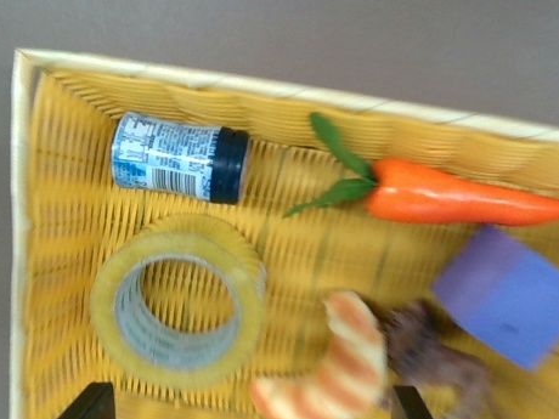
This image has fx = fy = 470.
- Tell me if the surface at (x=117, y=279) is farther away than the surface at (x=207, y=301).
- no
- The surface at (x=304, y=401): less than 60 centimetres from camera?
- yes
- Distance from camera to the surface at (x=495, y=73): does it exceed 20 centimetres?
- yes
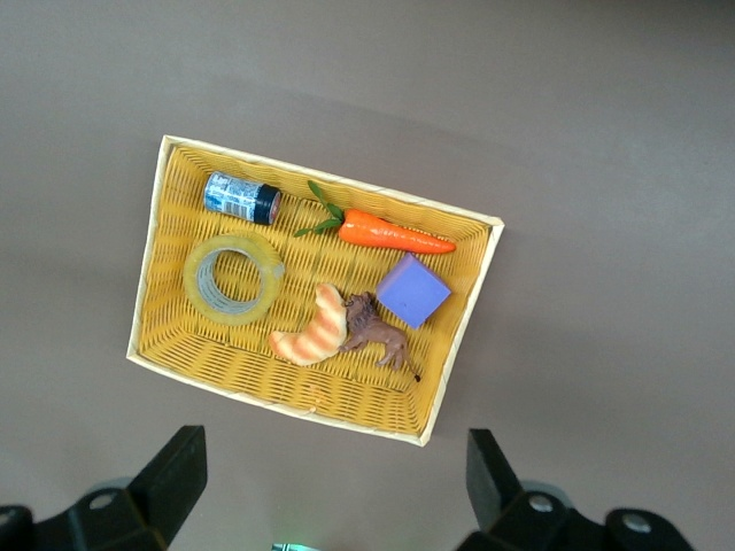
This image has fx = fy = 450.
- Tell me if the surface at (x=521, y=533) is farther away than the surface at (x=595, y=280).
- no
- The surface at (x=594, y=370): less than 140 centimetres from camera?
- yes
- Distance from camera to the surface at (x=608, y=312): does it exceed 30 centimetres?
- yes
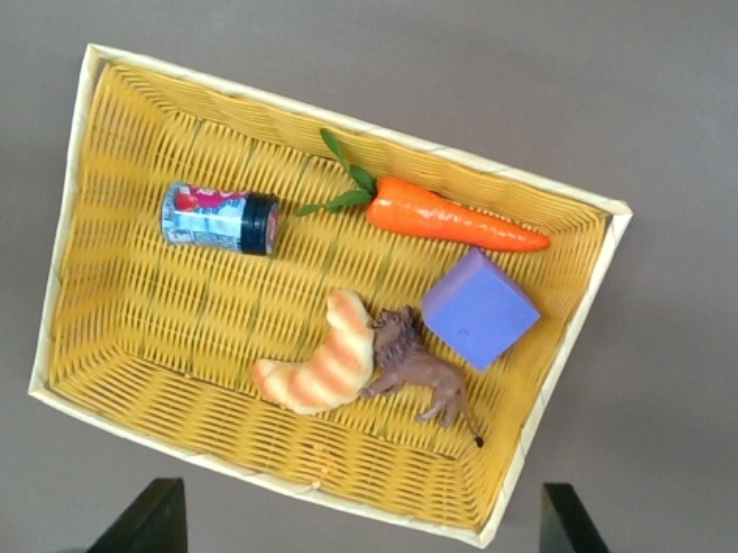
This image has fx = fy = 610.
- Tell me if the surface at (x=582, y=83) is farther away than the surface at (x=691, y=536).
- no
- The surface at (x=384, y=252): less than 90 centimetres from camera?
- yes
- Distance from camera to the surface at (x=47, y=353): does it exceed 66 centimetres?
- no
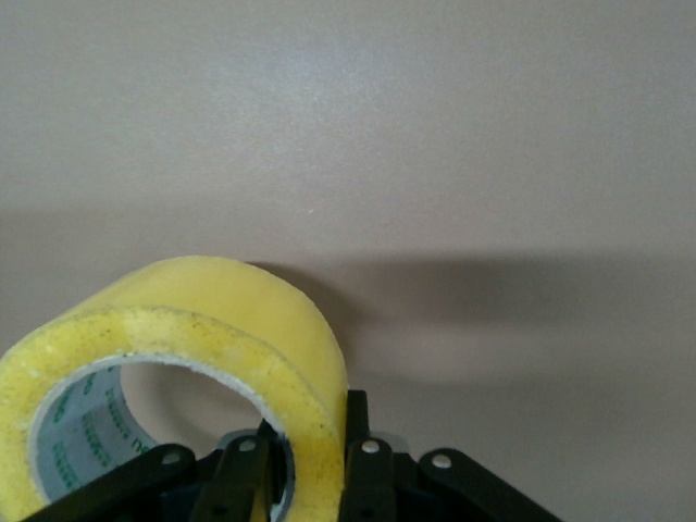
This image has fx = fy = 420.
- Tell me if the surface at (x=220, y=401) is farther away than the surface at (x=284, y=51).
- yes
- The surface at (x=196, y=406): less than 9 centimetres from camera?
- no
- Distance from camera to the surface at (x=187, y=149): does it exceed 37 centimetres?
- no
